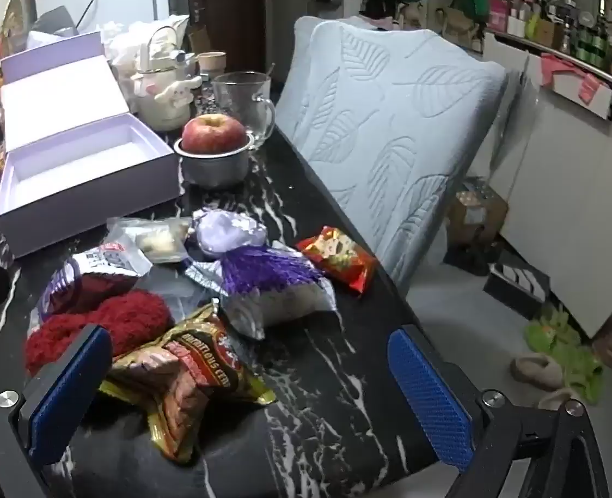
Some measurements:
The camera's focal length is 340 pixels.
1. Tell me the distance from the viewpoint to the surface at column 370, row 443.
1. 19 mm
2. 188 mm
3. 87 mm
4. 40 mm
2
2. Give the 3D distance separating the snack packet at column 184, row 370 and the surface at column 188, row 317.
1. 49 mm
2. 23 mm
1
3. Is the snack packet at column 184, row 370 located more distant from the camera compared to the surface at column 188, row 317?
1. No
2. Yes
1
